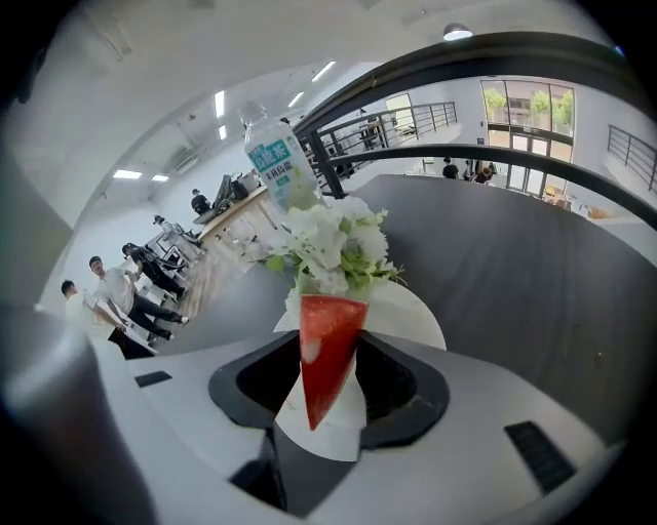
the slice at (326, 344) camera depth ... 8.1 centimeters
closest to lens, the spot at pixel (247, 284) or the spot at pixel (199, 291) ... the spot at pixel (247, 284)
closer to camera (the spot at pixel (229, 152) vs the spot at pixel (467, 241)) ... the spot at pixel (467, 241)
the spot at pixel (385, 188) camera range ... 30.0 centimeters
